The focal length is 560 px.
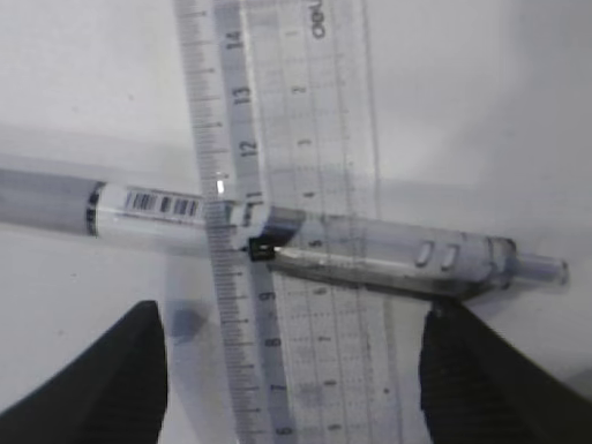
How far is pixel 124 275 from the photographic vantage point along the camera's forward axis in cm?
12.7

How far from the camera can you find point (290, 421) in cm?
13.1

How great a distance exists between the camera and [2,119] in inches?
4.72

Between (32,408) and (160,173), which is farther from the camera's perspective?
(160,173)

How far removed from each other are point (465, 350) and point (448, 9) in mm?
64

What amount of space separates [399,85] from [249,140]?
3.3cm

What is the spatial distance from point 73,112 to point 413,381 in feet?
0.309

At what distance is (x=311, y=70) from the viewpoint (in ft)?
0.371

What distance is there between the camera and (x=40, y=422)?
3.00 inches

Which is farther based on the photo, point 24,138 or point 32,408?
point 24,138

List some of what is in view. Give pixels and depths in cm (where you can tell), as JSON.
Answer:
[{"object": "pen", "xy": [40, 201], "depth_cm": 11.4}, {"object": "clear ruler", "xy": [305, 114]}]

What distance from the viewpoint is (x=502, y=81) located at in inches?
4.41

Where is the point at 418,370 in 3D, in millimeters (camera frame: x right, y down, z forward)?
(27, 32, 125)

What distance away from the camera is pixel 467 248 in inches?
4.45

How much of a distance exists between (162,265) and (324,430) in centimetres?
5.3

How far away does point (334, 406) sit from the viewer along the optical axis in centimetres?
13.1

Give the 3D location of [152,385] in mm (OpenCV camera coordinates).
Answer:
(-27, 31, 110)

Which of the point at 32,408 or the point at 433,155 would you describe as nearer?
the point at 32,408
